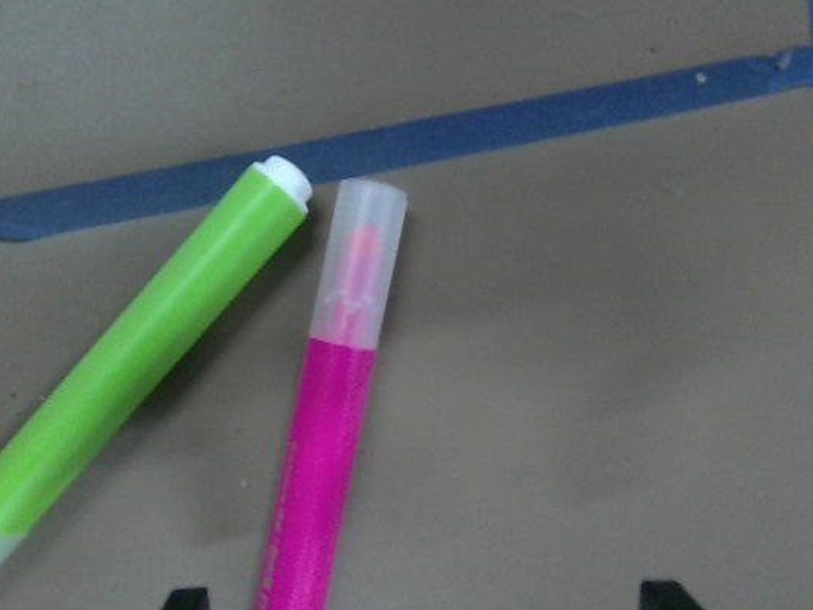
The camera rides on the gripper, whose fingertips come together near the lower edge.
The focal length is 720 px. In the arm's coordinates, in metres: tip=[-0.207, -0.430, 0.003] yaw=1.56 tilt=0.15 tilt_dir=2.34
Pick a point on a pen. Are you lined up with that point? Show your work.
Pen: pixel (290, 599)
Where the gripper would land: (411, 585)
Offset right in the image ≈ -0.028 m
Offset up in the image ≈ 0.002 m
Image right, in the arm's axes = (cos(yaw), sin(yaw)) = (cos(1.56), sin(1.56)) = (0.011, 1.000)
Image up, in the arm's axes = (-sin(yaw), cos(yaw)) = (-1.000, 0.011)
Move = offset right * image right + offset up * image up = -0.028 * (0.011, 1.000) + 0.002 * (-1.000, 0.011) = (-0.002, -0.028) m
New position = tip + move = (-0.207, -0.430) + (-0.002, -0.028) = (-0.209, -0.458) m
Distance to move = sqrt((-0.002)^2 + (-0.028)^2) = 0.028 m
Lined up (within 0.02 m)? 0.028 >= 0.02, so no
